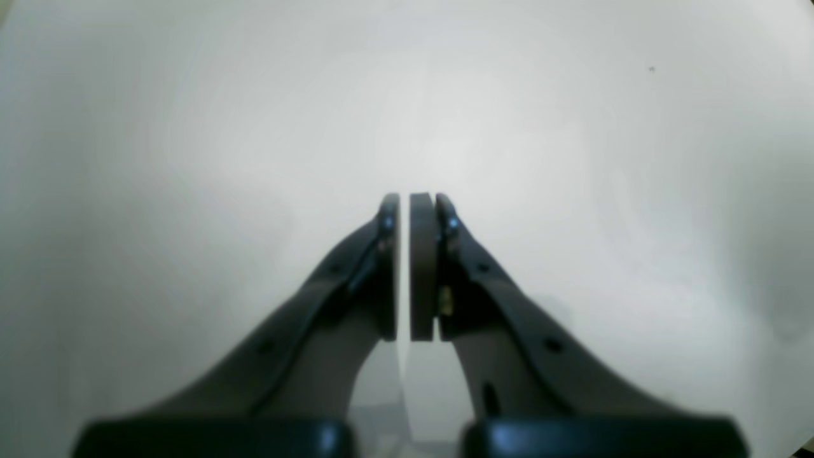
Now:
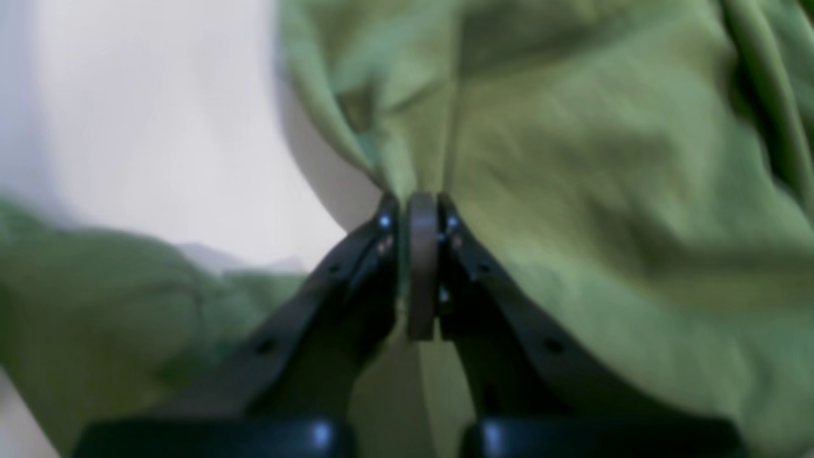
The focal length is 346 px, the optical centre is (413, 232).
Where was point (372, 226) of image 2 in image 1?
on the gripper
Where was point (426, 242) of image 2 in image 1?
moved
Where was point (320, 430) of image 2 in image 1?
on the gripper
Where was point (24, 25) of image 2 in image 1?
out of view
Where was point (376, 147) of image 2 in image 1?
out of view
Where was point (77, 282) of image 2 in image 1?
out of view
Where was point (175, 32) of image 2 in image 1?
out of view
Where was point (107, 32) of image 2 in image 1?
out of view
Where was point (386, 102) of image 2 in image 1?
out of view
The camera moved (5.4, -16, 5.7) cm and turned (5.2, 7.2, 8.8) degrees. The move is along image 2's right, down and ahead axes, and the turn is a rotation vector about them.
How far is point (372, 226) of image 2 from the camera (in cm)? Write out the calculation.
In image 1: it moves with the camera, so can't triangulate
Depth by eye ≈ 10.1 cm
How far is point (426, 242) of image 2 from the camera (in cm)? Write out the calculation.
In image 1: it moved, so can't triangulate
Depth by eye ≈ 9.8 cm
